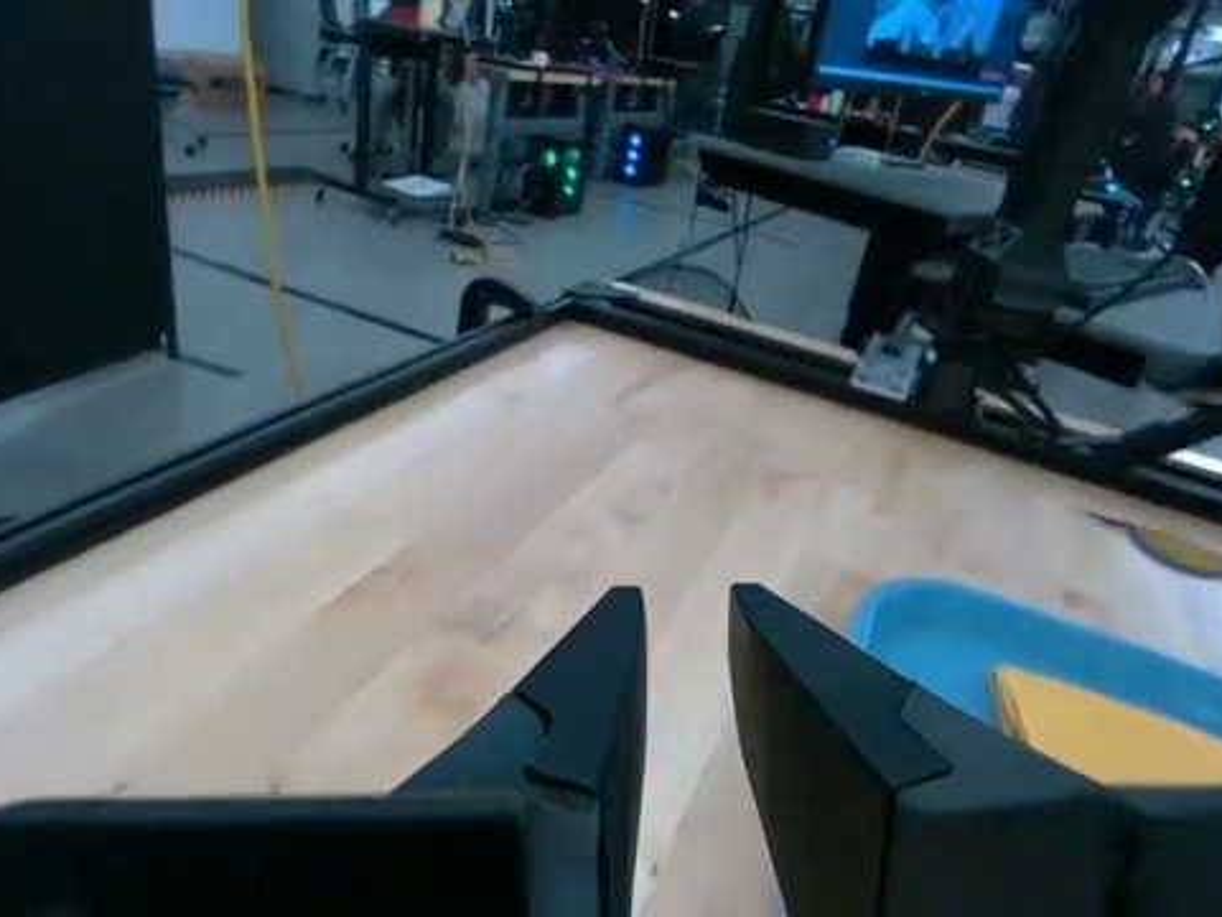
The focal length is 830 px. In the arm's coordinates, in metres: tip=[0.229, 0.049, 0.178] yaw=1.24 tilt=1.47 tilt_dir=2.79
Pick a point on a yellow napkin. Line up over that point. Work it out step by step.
Yellow napkin: at (1118, 742)
Going straight down, the gripper lands: below the image
Gap right in the image ≈ 0.275 m
Gap up in the image ≈ 0.204 m
Image right, in the arm's axes = (cos(yaw), sin(yaw)) = (cos(1.24), sin(1.24)) = (0.325, 0.946)
Image up, in the arm's axes = (-sin(yaw), cos(yaw)) = (-0.946, 0.325)
Move = gap right × image right + gap up × image up = 0.275 × (0.325, 0.946) + 0.204 × (-0.946, 0.325) = (-0.104, 0.326) m
Target = tip + move = (0.229, 0.049) + (-0.104, 0.326) = (0.125, 0.375) m
Distance to move = √((-0.104)² + 0.326²) = 0.342 m
Lined up already (within 0.02 m)? 0.342 ≥ 0.02, so no
